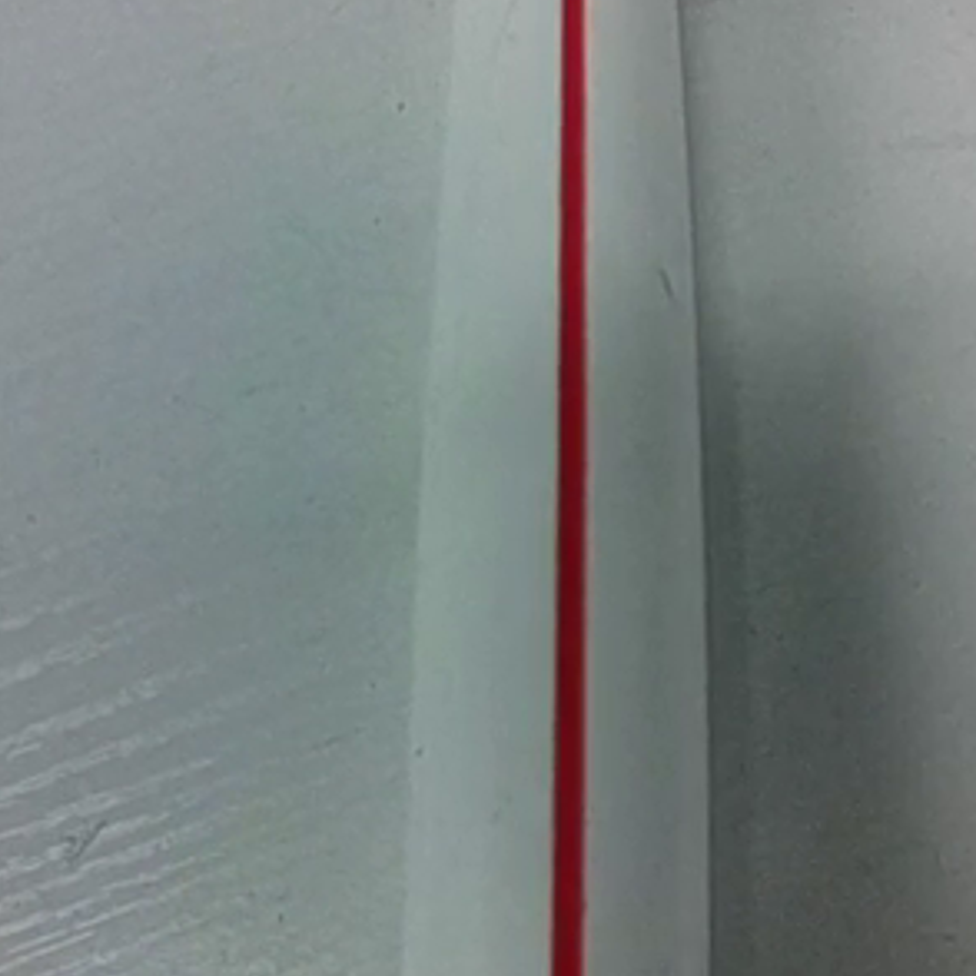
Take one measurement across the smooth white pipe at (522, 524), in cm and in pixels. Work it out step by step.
Physical size ≈ 2.7 cm
Edges: (423, 524), (698, 524)
Size in the image = 698 - 423 = 275 px
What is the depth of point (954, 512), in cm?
11.8
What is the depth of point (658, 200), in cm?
11.9
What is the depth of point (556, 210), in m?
0.116
